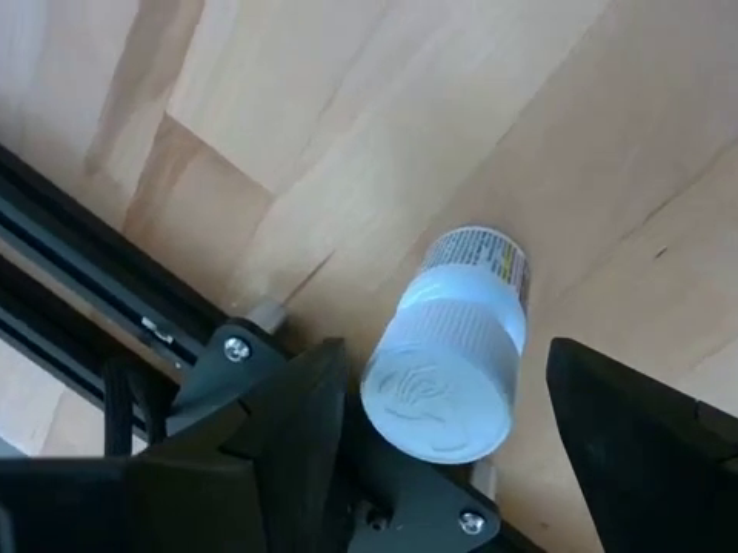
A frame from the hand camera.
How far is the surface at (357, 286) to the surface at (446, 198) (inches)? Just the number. 1.9
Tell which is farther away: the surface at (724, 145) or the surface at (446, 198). surface at (446, 198)
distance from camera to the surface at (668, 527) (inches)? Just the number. 2.5
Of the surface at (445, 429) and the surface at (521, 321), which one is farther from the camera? surface at (521, 321)
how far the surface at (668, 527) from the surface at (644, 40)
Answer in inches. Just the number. 4.4
